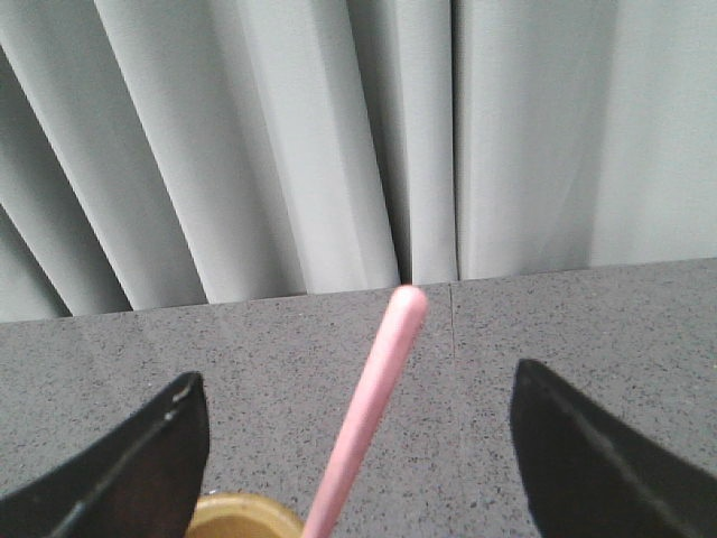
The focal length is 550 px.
- Check which of the surface at (472, 242) and the surface at (653, 353) is farther from the camera.
= surface at (472, 242)
- Which of the surface at (658, 98) or the surface at (82, 219) is the shorter distance from the camera?
= surface at (658, 98)
- Judging by depth only, is the surface at (556, 298) nearer to the viewer than the surface at (248, 275)? Return a boolean.
= True
- Let me know the depth of the surface at (624, 161). Report lengths in cm.
= 45.6
